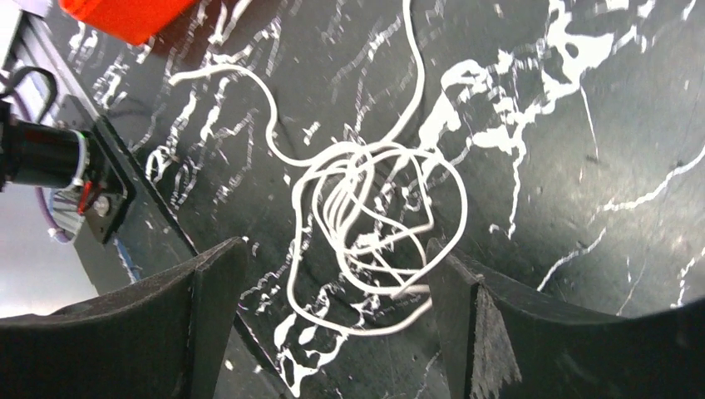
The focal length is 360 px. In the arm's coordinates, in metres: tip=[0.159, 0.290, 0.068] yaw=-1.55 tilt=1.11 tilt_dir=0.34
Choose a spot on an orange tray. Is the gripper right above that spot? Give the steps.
Orange tray: pixel (130, 20)
Spot straight below the gripper: (393, 248)
Error right in the picture ~ -0.238 m
Error up in the picture ~ 0.206 m
Picture right, in the arm's axes = (cos(yaw), sin(yaw)) = (cos(-1.55), sin(-1.55)) = (0.021, -1.000)
Picture up, in the arm's axes = (-sin(yaw), cos(yaw)) = (1.000, 0.021)
Move = error right * picture right + error up * picture up = -0.238 * (0.021, -1.000) + 0.206 * (1.000, 0.021) = (0.201, 0.242) m
Target = tip + move = (0.159, 0.290) + (0.201, 0.242) = (0.360, 0.532) m
Distance to move = sqrt(0.201**2 + 0.242**2) = 0.315 m
Lined up (within 0.02 m)? 0.315 >= 0.02, so no
